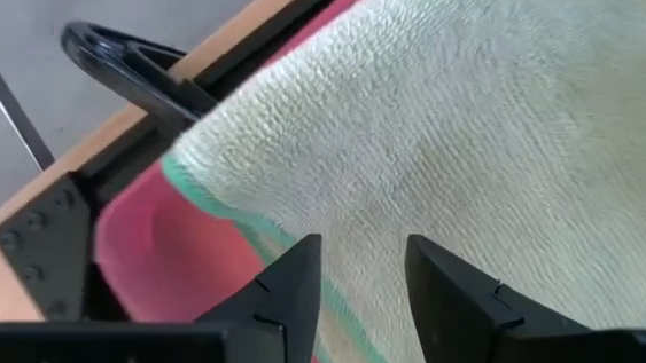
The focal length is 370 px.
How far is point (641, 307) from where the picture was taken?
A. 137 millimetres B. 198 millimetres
A.

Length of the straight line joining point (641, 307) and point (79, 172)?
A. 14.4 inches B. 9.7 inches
B.

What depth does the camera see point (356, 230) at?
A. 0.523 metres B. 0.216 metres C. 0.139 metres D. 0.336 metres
C.

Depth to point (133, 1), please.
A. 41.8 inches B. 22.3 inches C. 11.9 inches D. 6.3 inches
A.

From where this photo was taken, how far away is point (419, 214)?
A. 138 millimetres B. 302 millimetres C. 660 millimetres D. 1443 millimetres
A.

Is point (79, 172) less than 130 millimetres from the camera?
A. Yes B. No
B.

